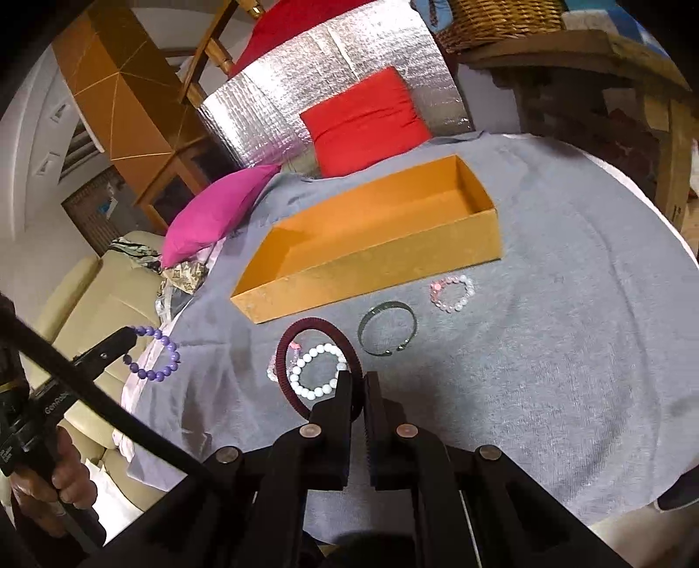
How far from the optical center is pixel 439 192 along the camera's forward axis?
0.401m

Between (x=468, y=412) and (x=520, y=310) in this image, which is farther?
(x=520, y=310)

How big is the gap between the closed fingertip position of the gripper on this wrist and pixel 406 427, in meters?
0.055

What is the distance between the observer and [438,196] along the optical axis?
15.70 inches

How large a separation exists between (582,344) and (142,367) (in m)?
0.953

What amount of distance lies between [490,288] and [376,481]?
0.755ft

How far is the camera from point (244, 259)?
2.108 feet

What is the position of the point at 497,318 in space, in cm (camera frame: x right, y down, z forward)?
(12.9, 1.0, 21.7)

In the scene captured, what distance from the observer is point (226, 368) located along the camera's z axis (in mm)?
367

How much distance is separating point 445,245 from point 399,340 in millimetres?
107

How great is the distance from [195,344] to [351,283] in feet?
1.224

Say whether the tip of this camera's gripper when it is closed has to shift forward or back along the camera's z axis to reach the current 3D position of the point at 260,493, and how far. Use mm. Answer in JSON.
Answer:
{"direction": "back", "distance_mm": 82}

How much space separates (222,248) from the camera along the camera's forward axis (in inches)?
29.19

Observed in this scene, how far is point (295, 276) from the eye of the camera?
0.315 m

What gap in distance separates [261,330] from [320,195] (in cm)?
43.5

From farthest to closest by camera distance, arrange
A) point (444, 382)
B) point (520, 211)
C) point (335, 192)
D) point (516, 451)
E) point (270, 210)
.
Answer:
point (270, 210) → point (335, 192) → point (520, 211) → point (444, 382) → point (516, 451)

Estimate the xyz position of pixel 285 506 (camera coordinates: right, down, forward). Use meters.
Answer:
(-0.015, 0.043, 0.045)

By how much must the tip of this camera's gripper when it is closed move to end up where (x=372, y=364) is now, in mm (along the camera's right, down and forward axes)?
(16, 17, 121)

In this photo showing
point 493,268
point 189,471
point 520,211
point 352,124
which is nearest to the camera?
point 189,471

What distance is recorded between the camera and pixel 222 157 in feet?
3.261

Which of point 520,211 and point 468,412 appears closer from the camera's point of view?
point 468,412

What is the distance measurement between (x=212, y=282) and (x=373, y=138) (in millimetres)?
669

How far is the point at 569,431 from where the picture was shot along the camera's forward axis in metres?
0.131

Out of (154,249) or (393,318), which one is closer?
(393,318)

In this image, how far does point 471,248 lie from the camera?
0.254 metres

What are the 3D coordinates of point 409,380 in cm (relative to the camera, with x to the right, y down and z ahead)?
(4.7, 6.2, 22.2)

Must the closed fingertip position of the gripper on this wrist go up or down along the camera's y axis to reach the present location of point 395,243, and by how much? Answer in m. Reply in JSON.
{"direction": "up", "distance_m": 0.101}
